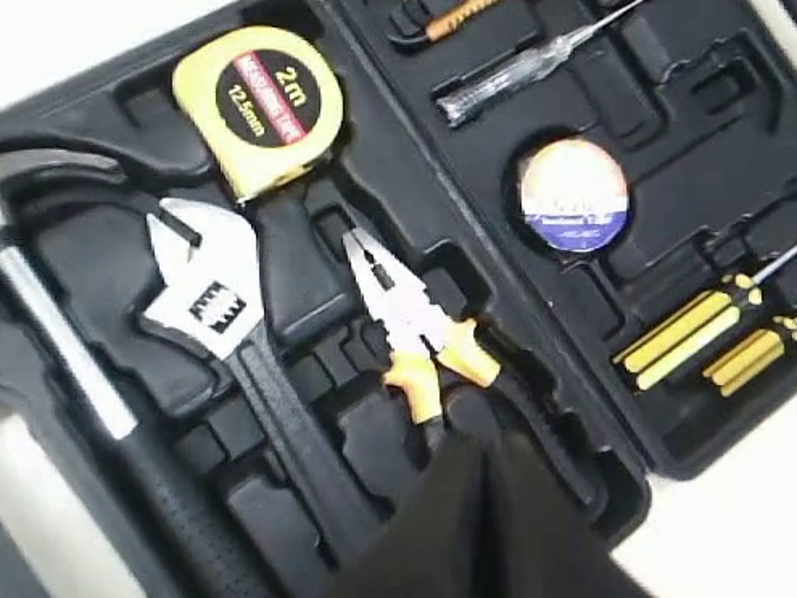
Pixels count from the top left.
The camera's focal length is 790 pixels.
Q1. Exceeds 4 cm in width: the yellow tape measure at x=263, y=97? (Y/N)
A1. Y

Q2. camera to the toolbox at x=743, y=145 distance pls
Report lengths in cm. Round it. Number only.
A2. 38

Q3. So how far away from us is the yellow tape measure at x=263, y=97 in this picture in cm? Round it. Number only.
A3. 32

